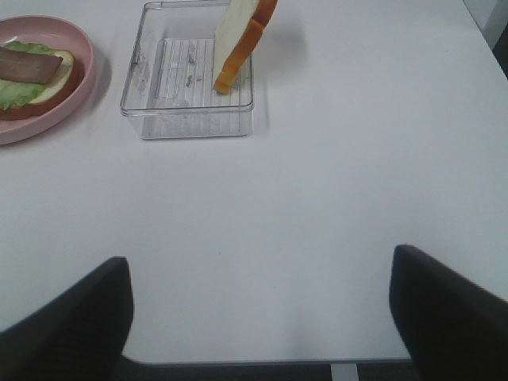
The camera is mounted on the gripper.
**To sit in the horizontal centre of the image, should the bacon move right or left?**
Right.

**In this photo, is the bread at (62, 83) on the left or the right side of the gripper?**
Left.

